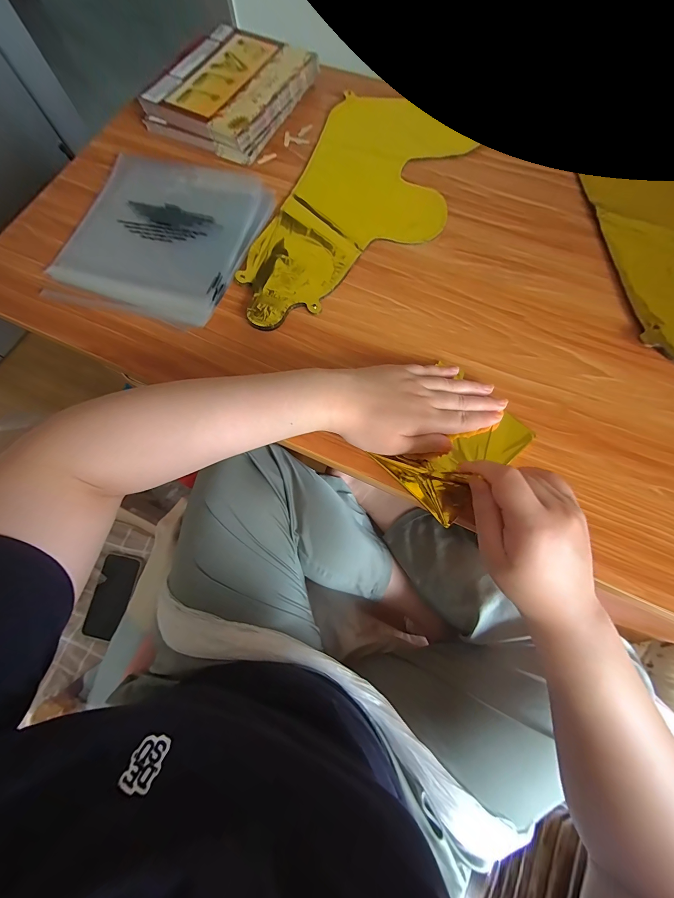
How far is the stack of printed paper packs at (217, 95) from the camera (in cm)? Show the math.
Opposite edges: (145, 124), (316, 57)
Physical span ~ 24.8 cm
Span in pixels = sqrt((316 - 145)**2 + (124 - 57)**2) = 184 px
Focal length ~ 310 px
Depth = focal length * physical span / span in pixels = 310 * 24.8 / 184 = 41.8 cm
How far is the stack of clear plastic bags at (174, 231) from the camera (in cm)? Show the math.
Opposite edges: (213, 168), (129, 310)
Physical span ~ 19.7 cm
Span in pixels = sqrt((213 - 129)**2 + (310 - 168)**2) = 165 px
Depth = focal length * physical span / span in pixels = 310 * 19.7 / 165 = 37.0 cm
